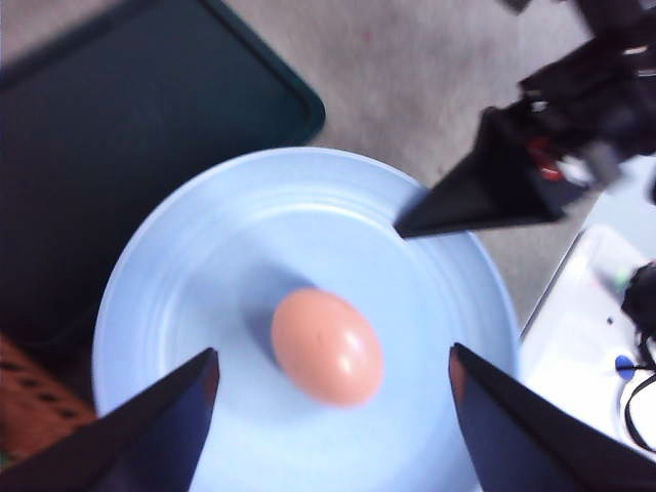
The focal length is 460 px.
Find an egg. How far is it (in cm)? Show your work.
Pixel: (326, 347)
Endpoints: (280, 302), (373, 395)
Size in pixels = sqrt((373 - 280)^2 + (395 - 302)^2) = 132 px
Actual size ≈ 6.0 cm
Depth = focal length * actual size / size in pixels = 460 * 6.0 / 132 = 20.9 cm
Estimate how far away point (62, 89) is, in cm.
31.2
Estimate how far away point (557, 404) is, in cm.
35.6
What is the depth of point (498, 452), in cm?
9.6
